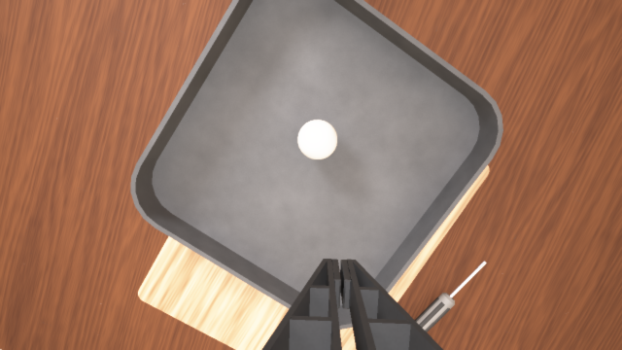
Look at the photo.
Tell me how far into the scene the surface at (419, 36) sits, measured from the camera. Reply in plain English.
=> Looks like 35.5 centimetres.
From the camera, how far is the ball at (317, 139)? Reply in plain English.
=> That's 33.0 centimetres.
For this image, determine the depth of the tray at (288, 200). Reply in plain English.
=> I'd say 38.2 centimetres.
